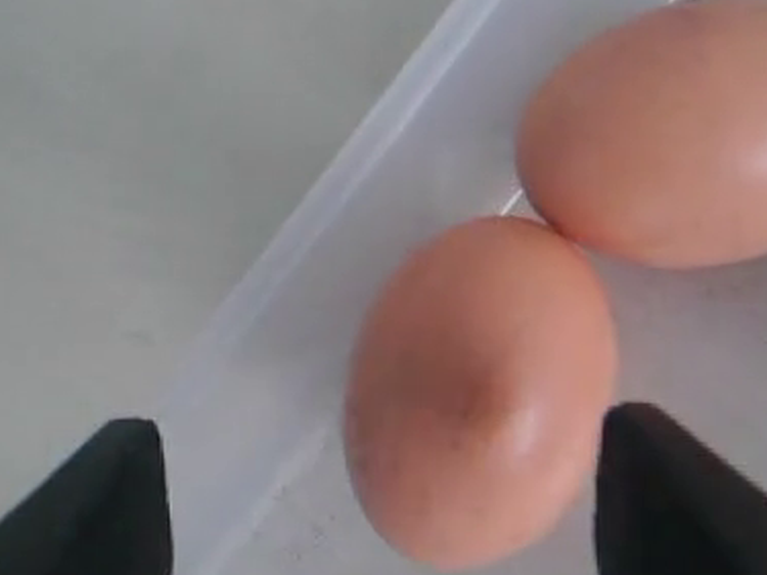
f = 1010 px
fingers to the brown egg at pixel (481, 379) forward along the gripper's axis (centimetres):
3
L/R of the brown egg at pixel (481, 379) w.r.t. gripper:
right
